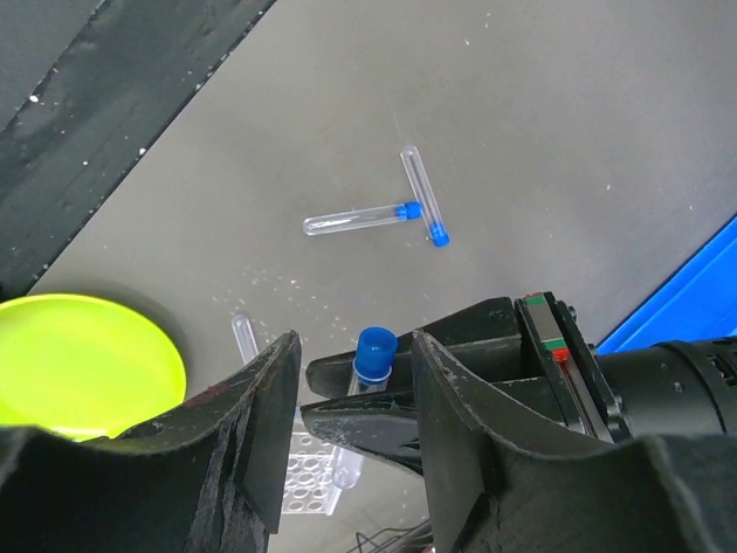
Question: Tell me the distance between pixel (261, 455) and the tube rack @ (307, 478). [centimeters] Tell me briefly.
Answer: Roughly 37.2 cm in a straight line.

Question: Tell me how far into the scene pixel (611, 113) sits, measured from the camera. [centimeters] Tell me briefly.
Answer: Pixel (611, 113) sits about 36.2 cm away.

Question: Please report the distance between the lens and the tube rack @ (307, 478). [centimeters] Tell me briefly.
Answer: About 42.4 cm.

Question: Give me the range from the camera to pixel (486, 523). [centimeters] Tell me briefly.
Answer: Its depth is about 6.5 cm.

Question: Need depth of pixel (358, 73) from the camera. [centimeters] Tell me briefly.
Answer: That's 29.7 cm.

